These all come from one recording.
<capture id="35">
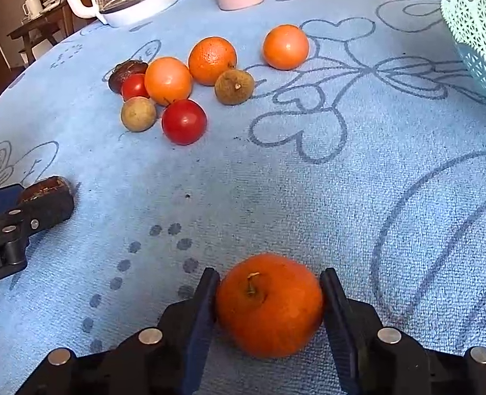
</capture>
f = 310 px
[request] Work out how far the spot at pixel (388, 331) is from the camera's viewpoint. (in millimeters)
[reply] 73 millimeters
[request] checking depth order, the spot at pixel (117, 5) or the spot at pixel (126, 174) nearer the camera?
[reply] the spot at pixel (126, 174)
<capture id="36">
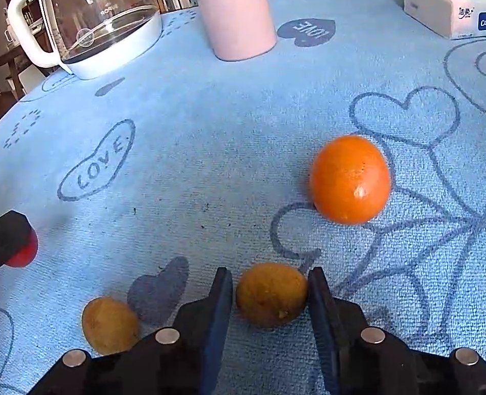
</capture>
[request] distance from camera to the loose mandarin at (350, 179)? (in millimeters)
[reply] 122 millimeters
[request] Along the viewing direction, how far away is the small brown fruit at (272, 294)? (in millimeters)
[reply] 108 millimeters
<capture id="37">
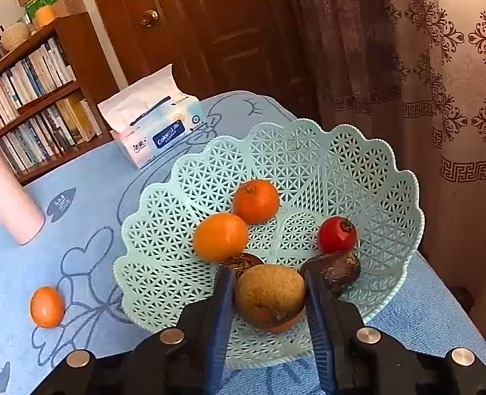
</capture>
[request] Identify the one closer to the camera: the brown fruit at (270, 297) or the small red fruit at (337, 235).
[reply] the brown fruit
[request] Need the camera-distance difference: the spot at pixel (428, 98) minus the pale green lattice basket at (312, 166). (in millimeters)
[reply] 444 millimeters
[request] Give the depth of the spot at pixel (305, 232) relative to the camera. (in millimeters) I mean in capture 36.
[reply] 143 millimeters
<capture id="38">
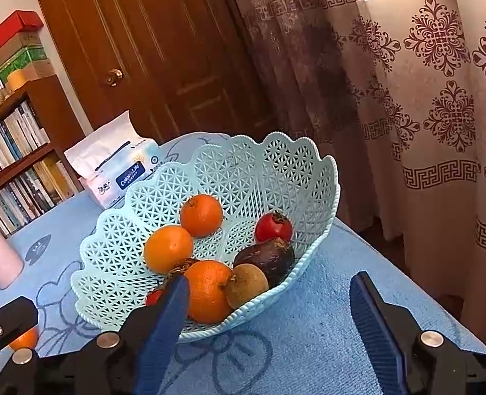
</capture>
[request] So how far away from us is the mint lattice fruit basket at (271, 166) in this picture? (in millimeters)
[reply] 284 millimeters
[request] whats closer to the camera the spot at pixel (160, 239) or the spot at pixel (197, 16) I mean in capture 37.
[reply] the spot at pixel (160, 239)
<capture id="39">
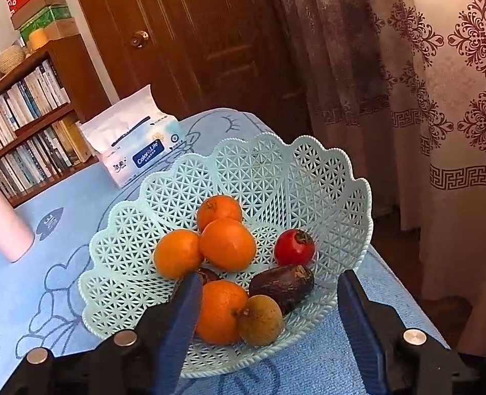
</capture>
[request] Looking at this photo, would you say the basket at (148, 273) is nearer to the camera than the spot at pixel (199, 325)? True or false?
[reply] false
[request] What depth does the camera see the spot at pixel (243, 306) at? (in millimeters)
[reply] 175 millimeters
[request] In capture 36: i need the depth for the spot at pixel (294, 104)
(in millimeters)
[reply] 205 millimeters
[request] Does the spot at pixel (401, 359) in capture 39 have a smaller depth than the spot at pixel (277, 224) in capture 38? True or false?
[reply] true
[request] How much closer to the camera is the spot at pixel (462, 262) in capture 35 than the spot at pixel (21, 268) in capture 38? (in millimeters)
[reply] 283 millimeters
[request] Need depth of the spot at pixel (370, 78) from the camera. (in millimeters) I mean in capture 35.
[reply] 206 millimeters
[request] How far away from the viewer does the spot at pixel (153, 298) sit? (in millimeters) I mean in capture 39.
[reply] 231 millimeters
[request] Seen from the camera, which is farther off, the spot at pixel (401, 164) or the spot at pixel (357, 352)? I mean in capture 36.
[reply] the spot at pixel (401, 164)
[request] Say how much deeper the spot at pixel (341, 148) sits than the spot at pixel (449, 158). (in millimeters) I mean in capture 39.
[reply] 433 millimeters
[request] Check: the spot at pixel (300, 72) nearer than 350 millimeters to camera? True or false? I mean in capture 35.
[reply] true
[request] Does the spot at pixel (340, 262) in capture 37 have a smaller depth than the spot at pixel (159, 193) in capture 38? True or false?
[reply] true
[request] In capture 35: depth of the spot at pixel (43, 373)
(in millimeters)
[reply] 58 millimeters
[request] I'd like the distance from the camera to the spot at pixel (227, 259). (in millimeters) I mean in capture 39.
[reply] 220 millimeters
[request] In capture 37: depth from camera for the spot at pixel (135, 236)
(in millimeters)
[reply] 237 millimeters
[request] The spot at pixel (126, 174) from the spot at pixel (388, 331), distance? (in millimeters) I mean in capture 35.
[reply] 178 millimeters
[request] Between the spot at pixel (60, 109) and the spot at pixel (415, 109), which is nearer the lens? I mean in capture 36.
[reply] the spot at pixel (415, 109)
